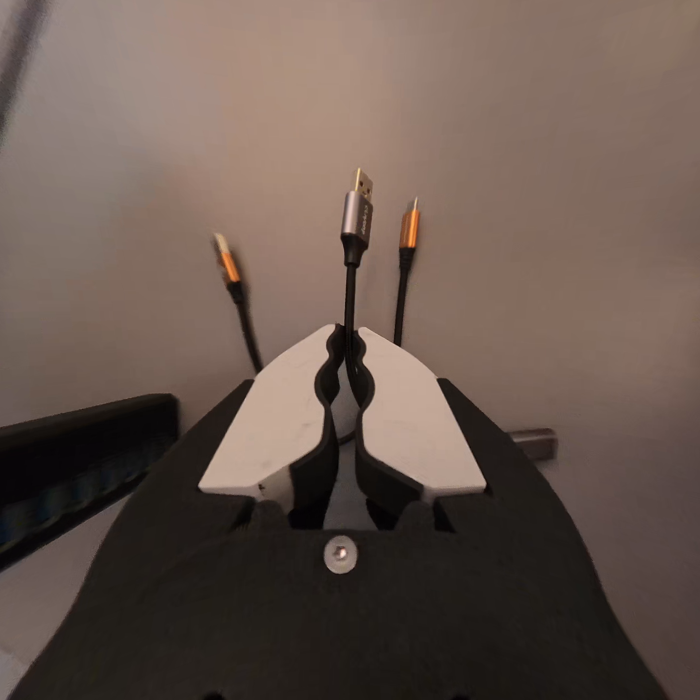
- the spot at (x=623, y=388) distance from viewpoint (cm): 17.4
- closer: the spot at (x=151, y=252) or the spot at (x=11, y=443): spot at (x=11, y=443)
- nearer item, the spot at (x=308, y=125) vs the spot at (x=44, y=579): spot at (x=308, y=125)
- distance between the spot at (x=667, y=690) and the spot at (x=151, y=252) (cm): 42.2
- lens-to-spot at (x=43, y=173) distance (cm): 20.4
